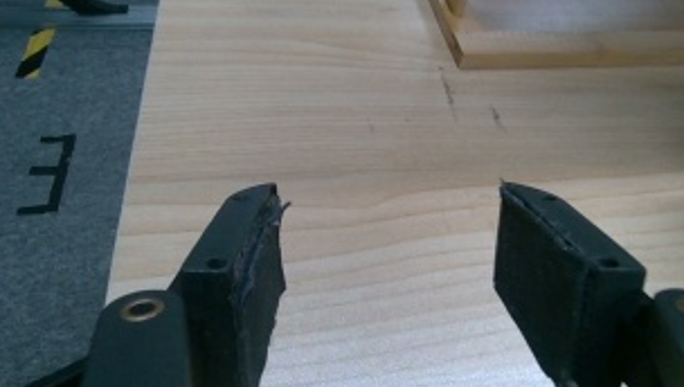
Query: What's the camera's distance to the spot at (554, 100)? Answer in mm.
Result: approximately 248 millimetres
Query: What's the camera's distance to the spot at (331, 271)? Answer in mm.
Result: approximately 178 millimetres
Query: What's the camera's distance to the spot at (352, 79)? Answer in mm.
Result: approximately 244 millimetres
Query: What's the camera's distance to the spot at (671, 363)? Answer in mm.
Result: approximately 61 millimetres
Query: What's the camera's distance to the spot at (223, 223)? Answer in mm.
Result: approximately 86 millimetres
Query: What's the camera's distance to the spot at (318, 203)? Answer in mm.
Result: approximately 196 millimetres
